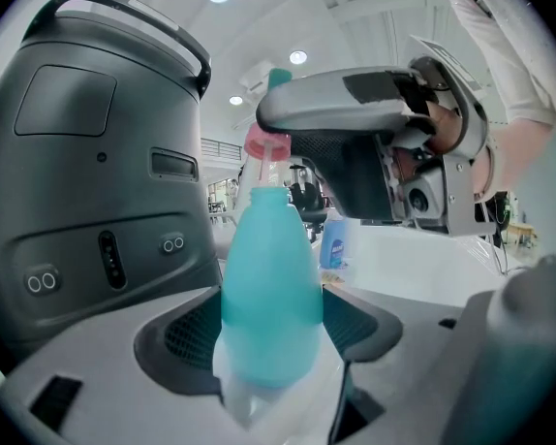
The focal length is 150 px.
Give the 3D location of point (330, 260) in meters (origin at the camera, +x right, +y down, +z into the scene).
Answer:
(0.098, 0.070, 0.260)

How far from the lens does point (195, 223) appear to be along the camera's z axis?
0.310m

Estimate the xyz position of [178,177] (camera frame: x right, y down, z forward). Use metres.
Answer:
(-0.209, -0.094, 0.262)

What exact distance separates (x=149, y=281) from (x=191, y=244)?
0.119 metres

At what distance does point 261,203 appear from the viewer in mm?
75

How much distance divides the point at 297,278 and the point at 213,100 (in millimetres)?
6762

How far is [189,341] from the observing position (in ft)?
0.164

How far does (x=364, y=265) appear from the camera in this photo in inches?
10.97

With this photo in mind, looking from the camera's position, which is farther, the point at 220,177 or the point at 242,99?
the point at 220,177

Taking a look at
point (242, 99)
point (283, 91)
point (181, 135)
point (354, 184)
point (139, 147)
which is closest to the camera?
point (283, 91)

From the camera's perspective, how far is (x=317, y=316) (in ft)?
0.254

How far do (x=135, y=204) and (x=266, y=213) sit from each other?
9.87 inches

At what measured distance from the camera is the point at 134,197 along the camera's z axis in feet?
0.573

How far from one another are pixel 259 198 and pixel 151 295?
0.282 m

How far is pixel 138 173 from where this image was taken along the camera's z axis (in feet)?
0.581

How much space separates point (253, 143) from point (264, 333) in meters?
0.110

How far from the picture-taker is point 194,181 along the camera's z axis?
308 millimetres

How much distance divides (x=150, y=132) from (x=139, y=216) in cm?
15.9

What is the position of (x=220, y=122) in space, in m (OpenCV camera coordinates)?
(-2.421, -4.279, 5.193)

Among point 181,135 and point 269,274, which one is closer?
point 269,274

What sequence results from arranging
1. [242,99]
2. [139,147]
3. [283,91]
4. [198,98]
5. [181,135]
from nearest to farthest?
[283,91], [139,147], [181,135], [198,98], [242,99]

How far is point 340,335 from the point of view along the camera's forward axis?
65 millimetres
